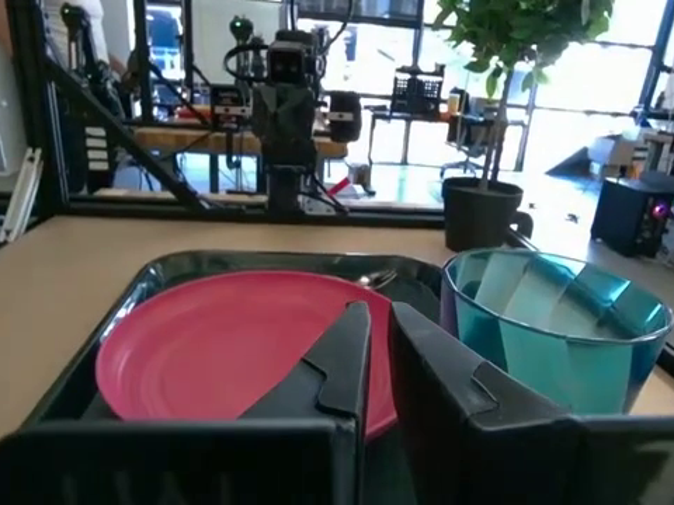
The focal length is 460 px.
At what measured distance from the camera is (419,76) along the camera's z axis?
108.99 inches

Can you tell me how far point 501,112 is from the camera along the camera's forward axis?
0.645 m

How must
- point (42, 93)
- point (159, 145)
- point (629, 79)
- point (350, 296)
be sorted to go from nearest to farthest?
point (350, 296) < point (42, 93) < point (159, 145) < point (629, 79)

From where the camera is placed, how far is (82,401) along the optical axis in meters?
0.347

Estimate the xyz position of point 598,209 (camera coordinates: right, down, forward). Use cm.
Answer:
(137.1, -22.4, 235.0)

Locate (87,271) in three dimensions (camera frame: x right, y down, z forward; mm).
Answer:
(-304, 23, 563)

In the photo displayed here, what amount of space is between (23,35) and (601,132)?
11.451 feet

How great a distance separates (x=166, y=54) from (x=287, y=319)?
3.172 meters

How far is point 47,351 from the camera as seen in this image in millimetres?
405

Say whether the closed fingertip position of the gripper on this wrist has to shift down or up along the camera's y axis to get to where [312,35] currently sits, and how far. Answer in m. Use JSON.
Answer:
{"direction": "up", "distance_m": 0.313}

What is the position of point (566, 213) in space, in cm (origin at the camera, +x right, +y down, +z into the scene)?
(139.0, -23.4, 272.9)

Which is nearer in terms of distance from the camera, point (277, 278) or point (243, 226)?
point (277, 278)

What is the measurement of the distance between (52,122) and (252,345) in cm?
53.2

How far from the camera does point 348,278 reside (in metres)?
0.589

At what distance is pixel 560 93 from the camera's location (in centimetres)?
311.1

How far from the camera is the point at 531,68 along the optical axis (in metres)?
0.580

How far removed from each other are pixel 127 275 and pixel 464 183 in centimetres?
51.6

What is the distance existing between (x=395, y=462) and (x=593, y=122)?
352.7 centimetres

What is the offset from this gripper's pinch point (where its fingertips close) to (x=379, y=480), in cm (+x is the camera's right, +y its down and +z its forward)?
(1.5, 13.0, 18.7)

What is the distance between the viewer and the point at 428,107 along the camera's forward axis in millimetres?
2864

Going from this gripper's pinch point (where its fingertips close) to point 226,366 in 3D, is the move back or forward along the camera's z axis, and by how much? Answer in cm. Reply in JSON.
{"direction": "forward", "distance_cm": 27.9}

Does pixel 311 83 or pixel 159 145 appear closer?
pixel 311 83

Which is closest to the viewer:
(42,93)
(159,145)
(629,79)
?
(42,93)

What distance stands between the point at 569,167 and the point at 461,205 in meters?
3.082

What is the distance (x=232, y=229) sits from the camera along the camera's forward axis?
74.7 centimetres

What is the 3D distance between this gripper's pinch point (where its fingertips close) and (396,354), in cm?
1.5

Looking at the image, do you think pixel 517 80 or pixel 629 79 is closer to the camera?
pixel 517 80
